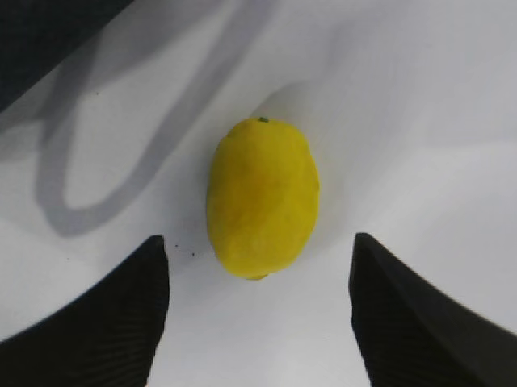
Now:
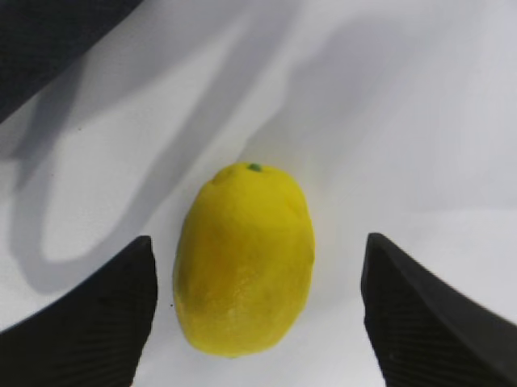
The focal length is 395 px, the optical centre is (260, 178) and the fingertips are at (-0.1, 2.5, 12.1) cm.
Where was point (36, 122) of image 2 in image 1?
[58, 86]
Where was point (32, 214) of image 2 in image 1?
[56, 165]
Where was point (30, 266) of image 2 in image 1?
[54, 213]
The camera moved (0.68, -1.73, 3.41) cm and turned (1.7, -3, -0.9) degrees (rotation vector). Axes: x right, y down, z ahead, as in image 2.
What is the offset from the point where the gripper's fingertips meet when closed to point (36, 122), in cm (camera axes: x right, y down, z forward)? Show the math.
In image 1: (58, 86)
Lens distortion: small
Without the rotation = (58, 86) rotated by (-1.7, 3, 0.9) degrees = (86, 97)
Parallax in x = 86 − 36 = 50 px
Pixels from centre = 86 − 260 = -174 px
Depth = (focal length × move right − pixels from centre × move ahead) ÷ parallax = (395 × 0.68 − (-174) × 3.41) ÷ 50 = (268.6 − (-593.34)) ÷ 50 = 861.94 ÷ 50 = 17.2 cm
Right of the camera ≈ -9.6 cm
Down from the camera ≈ -2.4 cm
From the fingertips = (right, down, depth) − fingertips = (-9.6, -2.4, 17.2) − (-0.1, 2.5, 12.1) = (-9.5, -4.9, 5.1) cm
Between the fingers? no
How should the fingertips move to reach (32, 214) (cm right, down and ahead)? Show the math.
In image 1: (56, 165)
Lens distortion: small
Without the rotation = (56, 165) rotated by (-1.7, 3, 0.9) degrees = (82, 174)
Parallax in x = 82 − 32 = 50 px
Pixels from centre = 82 − 260 = -178 px
Depth = (focal length × move right − pixels from centre × move ahead) ÷ parallax = (395 × 0.68 − (-178) × 3.41) ÷ 50 = (268.6 − (-606.98)) ÷ 50 = 875.58 ÷ 50 = 17.5 cm
Right of the camera = (x − centre x) × depth ÷ focal length = (32 − 260) × 17.5 ÷ 395 = -10.1 cm
Down from the camera = (y − centre y) × depth ÷ focal length = (214 − 178) × 17.5 ÷ 395 = 1.6 cm
From the fingertips = (right, down, depth) − fingertips = (-10.1, 1.6, 17.5) − (-0.1, 2.5, 12.1) = (-10.0, -0.9, 5.4) cm
Between the fingers? no
